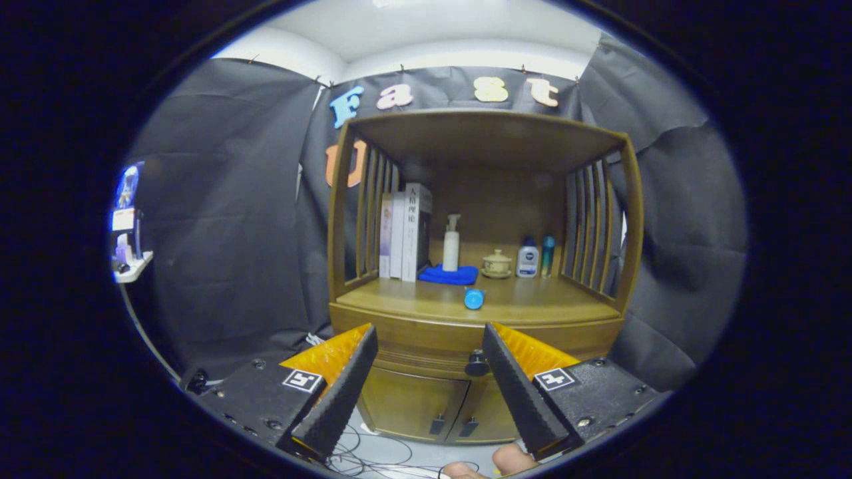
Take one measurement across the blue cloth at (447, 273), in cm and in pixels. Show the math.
Physical size ≈ 14.1 cm
Edges: (421, 272), (477, 276)
Size in the image = √((477 − 421)² + (276 − 272)²) = 56 px
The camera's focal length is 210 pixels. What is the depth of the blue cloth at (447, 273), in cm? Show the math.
Depth = focal length × physical size ÷ size in the image = 210 × 14.1 ÷ 56 = 52.9 cm
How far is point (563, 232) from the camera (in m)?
0.579
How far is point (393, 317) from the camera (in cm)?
32.8
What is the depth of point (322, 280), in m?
1.053
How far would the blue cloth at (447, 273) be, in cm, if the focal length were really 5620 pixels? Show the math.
Depth = focal length × physical size ÷ size in the image = 5620 × 14.1 ÷ 56 = 1415.0 cm
